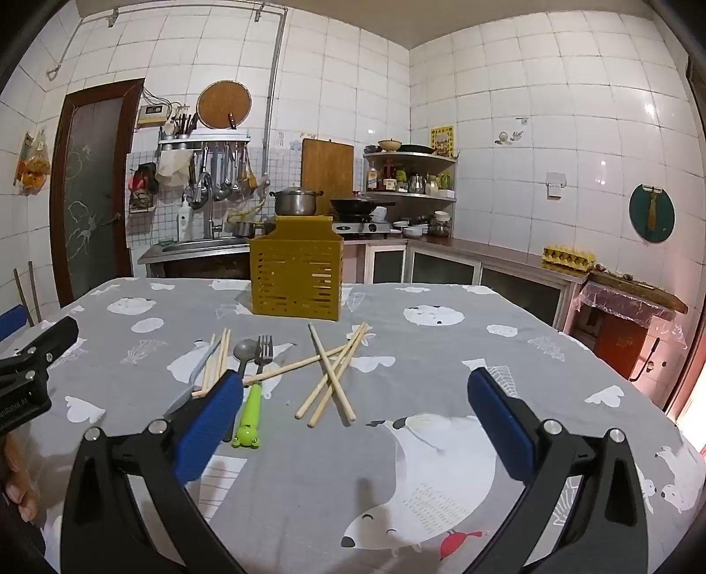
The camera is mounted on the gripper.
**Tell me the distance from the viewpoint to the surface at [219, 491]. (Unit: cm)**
13.5 cm.

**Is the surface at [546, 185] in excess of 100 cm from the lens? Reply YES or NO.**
YES.

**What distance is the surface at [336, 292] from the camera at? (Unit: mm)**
439 mm.

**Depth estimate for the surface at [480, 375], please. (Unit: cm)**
9.3 cm.

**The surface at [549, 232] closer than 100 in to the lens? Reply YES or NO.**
YES.

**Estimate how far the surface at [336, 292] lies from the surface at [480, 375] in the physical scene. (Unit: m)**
0.356 m.

